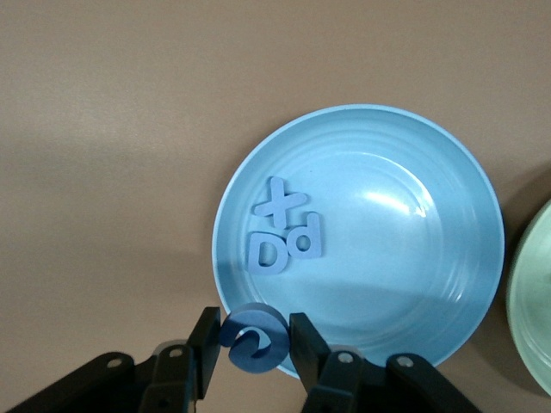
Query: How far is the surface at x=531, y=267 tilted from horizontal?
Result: About 26 deg.
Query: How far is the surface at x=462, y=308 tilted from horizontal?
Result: About 42 deg.
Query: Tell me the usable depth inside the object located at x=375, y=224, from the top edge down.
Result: About 2.5 cm.
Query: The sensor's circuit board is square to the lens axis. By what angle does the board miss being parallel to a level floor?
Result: About 5 deg.
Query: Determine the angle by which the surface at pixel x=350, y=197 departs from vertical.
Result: About 89 deg.
